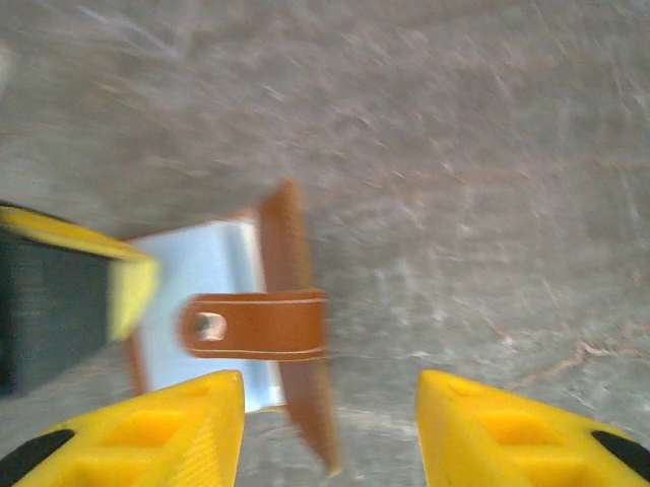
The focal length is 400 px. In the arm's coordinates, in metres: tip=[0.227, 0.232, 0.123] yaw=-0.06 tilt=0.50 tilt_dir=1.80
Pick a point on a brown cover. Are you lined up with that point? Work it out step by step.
Brown cover: at (280, 320)
Spot straight below the gripper: (363, 314)
Error right in the picture ≈ -0.023 m
Error up in the picture ≈ 0.010 m
Picture right, in the arm's axes = (cos(yaw), sin(yaw)) = (cos(-0.06), sin(-0.06)) = (0.998, -0.060)
Picture up, in the arm's axes = (-sin(yaw), cos(yaw)) = (0.060, 0.998)
Move = error right × picture right + error up × picture up = -0.023 × (0.998, -0.060) + 0.010 × (0.060, 0.998) = (-0.022, 0.011) m
Goal = tip + move = (0.227, 0.232) + (-0.022, 0.011) = (0.205, 0.243) m
Length of the move = √((-0.022)² + 0.011²) = 0.025 m
Lined up (within 0.02 m)? 0.025 ≥ 0.02, so no
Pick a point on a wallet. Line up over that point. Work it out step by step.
Wallet: at (236, 306)
Spot straight below the gripper: (363, 314)
Error right in the picture ≈ -0.038 m
Error up in the picture ≈ 0.014 m
Picture right, in the arm's axes = (cos(yaw), sin(yaw)) = (cos(-0.06), sin(-0.06)) = (0.998, -0.060)
Picture up, in the arm's axes = (-sin(yaw), cos(yaw)) = (0.060, 0.998)
Move = error right × picture right + error up × picture up = -0.038 × (0.998, -0.060) + 0.014 × (0.060, 0.998) = (-0.037, 0.016) m
Goal = tip + move = (0.227, 0.232) + (-0.037, 0.016) = (0.190, 0.248) m
Length of the move = √((-0.037)² + 0.016²) = 0.040 m
Lined up before moving (within 0.02 m)? 0.040 ≥ 0.02, so no
